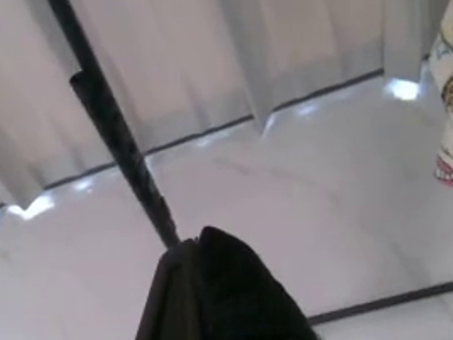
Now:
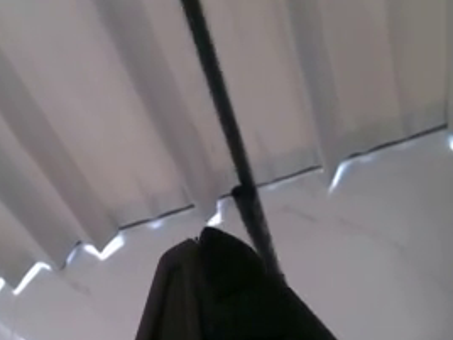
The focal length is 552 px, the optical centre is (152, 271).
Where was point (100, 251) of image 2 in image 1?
[24, 212]
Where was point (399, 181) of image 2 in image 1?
[337, 129]
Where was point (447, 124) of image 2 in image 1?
[383, 68]
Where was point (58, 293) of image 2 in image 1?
out of view
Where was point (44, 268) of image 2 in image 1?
out of view
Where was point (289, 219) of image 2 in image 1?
[220, 172]
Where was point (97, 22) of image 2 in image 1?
out of view
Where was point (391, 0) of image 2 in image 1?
out of view
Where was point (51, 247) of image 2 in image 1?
out of view
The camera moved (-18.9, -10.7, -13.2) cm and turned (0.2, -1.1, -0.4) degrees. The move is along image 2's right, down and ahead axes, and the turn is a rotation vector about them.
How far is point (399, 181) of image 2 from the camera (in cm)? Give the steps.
Match in image 1: (337, 129)
Lens distortion: small
Corrected for the turn = (337, 129) rotated by (-0.2, 1.1, 0.4) degrees = (350, 131)
Disparity in y = 131 - 181 = -50 px
Pixels from centre = 131 - 271 = -140 px
Depth = (focal length × move down - pixels from centre × move ahead) / disparity = (552 × (-10.7) - (-140) × (-13.2)) / (-50) = (-5906.4 - 1848) / (-50) = -7754.4 / (-50) = 155.1 cm
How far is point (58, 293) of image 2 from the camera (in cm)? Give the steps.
Match in image 1: out of view, so can't triangulate
Estimated depth ≈ 176.6 cm
